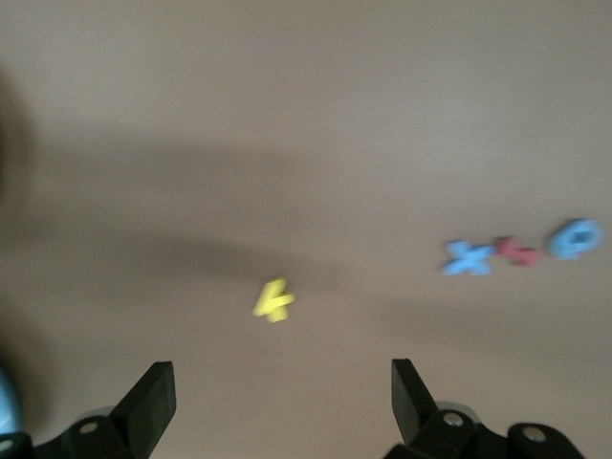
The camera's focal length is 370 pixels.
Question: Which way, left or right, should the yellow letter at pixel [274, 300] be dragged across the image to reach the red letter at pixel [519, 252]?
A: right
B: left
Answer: A

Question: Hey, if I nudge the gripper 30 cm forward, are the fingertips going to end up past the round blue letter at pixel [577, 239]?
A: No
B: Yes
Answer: B

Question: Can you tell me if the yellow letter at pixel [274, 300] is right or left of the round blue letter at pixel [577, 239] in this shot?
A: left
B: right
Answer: A

